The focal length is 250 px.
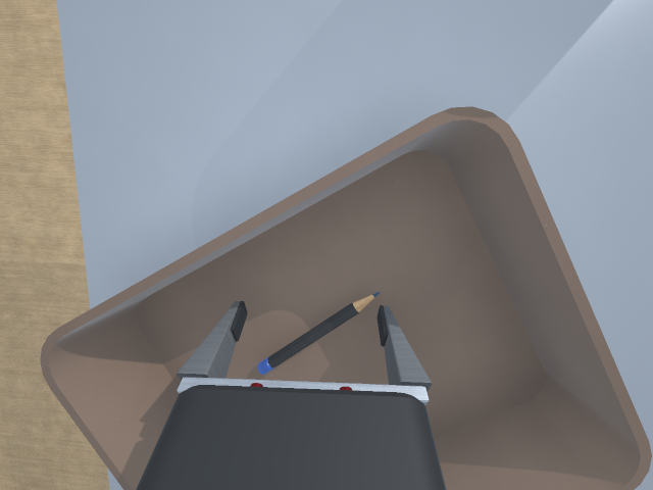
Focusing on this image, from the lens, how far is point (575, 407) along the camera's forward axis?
0.126 m

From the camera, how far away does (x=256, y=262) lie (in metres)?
0.147

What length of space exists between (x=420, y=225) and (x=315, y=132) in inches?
2.97

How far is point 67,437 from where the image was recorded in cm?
102.9

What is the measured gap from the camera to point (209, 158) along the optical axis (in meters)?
0.142

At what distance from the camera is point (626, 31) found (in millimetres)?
120

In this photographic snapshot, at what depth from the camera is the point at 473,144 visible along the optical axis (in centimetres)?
10.0

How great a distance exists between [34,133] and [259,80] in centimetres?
120.5

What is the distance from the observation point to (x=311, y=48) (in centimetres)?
13.0

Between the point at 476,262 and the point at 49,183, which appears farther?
the point at 49,183

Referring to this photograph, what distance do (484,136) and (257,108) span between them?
0.109m

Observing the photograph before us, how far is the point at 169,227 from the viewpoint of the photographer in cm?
15.0

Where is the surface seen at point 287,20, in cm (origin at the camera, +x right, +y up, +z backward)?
(-2.0, 11.4, -12.9)

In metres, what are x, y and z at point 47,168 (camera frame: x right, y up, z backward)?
(-0.944, 0.257, -0.857)

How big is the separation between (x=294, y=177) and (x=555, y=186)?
0.452 ft

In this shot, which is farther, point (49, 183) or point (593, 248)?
point (49, 183)

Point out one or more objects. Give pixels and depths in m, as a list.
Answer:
- bin (443,285): 0.141 m
- pencil (314,334): 0.144 m
